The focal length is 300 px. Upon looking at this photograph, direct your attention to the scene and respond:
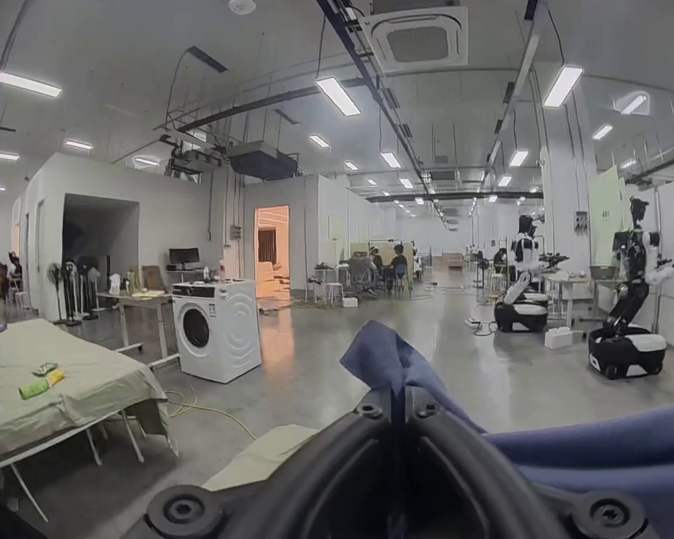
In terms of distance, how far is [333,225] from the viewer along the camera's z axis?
7.80m

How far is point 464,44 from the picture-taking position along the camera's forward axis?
2.36m

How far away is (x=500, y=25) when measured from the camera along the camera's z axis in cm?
361.8

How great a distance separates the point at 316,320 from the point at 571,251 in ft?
16.41

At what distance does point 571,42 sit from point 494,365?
6.16 meters

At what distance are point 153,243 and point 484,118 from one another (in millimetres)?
8856

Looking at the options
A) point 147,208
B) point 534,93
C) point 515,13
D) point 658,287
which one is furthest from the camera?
point 147,208

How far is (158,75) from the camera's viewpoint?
5444 millimetres

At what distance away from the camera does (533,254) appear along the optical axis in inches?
132.27

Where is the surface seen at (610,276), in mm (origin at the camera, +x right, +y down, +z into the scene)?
(3108, 101, 2472)

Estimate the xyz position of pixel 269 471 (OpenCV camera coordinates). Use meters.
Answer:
(-0.223, 0.584, 0.749)

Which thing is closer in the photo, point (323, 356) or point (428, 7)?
point (428, 7)

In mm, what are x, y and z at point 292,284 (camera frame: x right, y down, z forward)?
(-1137, 371, 7685)

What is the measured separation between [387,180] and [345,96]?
15.186 feet

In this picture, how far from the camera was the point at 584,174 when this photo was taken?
4359 mm

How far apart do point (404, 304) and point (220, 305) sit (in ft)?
14.13

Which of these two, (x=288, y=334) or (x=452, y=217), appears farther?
(x=452, y=217)

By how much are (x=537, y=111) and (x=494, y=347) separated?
533.5 cm

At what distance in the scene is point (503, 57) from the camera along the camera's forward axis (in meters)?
4.50

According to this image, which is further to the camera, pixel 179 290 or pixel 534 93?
pixel 534 93

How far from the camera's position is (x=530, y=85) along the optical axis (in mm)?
4843

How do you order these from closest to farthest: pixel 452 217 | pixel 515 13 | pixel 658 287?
pixel 658 287 < pixel 515 13 < pixel 452 217

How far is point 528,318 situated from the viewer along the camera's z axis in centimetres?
327.4
